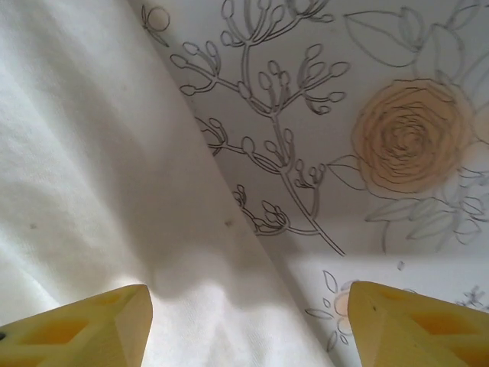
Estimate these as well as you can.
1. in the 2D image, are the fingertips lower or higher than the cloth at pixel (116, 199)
Lower
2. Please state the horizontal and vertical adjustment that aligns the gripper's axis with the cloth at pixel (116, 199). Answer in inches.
Left by 1.8 inches, up by 0.9 inches
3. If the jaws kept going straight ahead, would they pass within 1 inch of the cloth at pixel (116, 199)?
No
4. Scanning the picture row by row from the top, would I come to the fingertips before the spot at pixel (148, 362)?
Yes
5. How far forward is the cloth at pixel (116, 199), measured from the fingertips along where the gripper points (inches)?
About 0.8 inches
